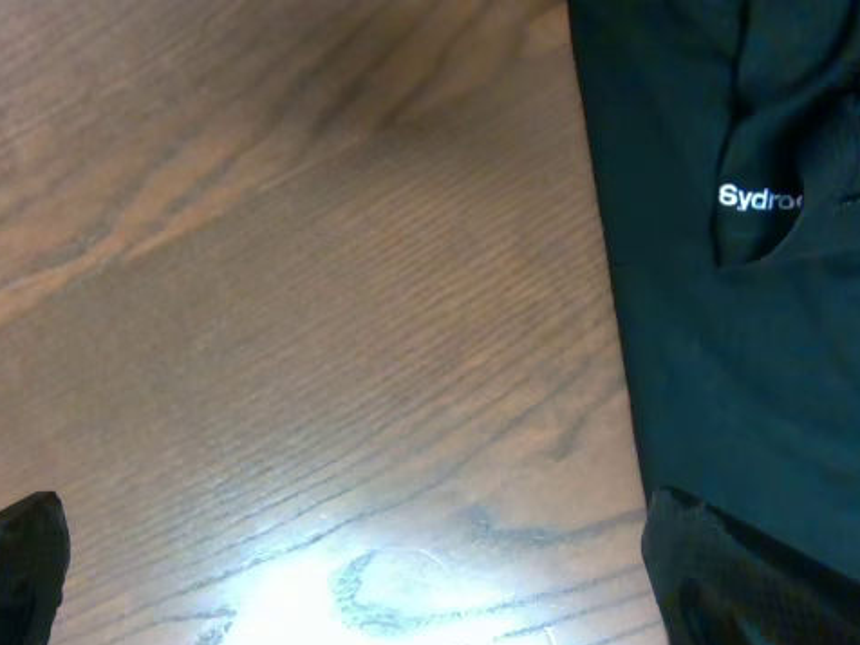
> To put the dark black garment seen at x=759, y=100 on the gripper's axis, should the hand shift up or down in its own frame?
up
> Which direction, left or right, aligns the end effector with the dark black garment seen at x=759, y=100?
right
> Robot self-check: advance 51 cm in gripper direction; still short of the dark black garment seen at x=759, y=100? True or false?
false
